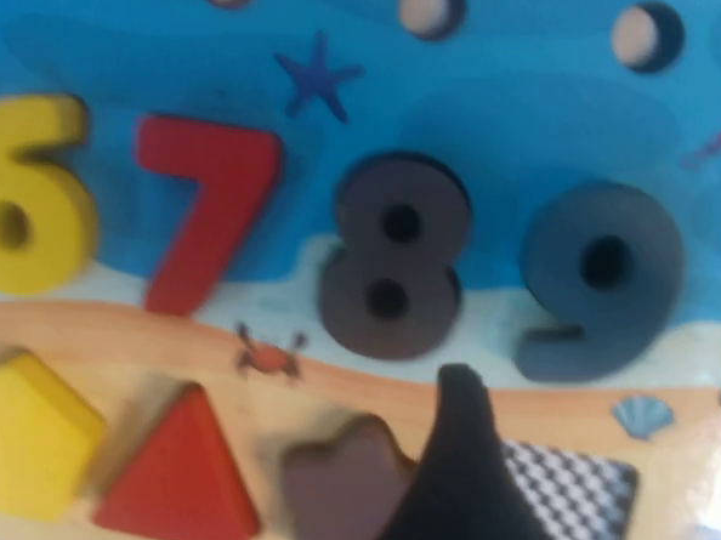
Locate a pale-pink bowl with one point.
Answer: I can't answer that: there isn't a pale-pink bowl in the photo.
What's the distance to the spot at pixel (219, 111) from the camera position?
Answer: The scene depth at the spot at pixel (219, 111) is 0.15m.
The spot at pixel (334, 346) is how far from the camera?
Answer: The depth of the spot at pixel (334, 346) is 0.15m.
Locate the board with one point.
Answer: (522, 89)
